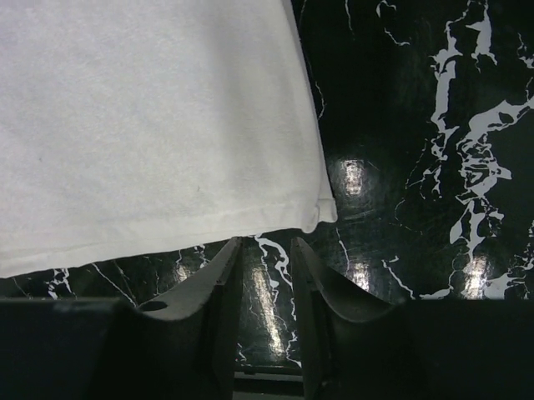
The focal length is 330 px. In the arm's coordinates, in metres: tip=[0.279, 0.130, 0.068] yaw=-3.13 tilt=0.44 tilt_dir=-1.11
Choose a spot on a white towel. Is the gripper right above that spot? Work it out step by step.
White towel: pixel (158, 124)
Going straight down, the gripper lands at: (286, 191)
Offset right in the picture ≈ -0.077 m
Offset up in the picture ≈ 0.039 m
Picture right, in the arm's axes = (cos(yaw), sin(yaw)) = (cos(-3.13), sin(-3.13)) = (-1.000, -0.012)
Picture up, in the arm's axes = (-sin(yaw), cos(yaw)) = (0.012, -1.000)
Move = offset right × picture right + offset up × picture up = -0.077 × (-1.000, -0.012) + 0.039 × (0.012, -1.000) = (0.077, -0.038) m
Target = tip + move = (0.279, 0.130) + (0.077, -0.038) = (0.356, 0.092) m
Length of the move = √(0.077² + (-0.038)²) = 0.086 m
Lined up (within 0.02 m)? 0.086 ≥ 0.02, so no
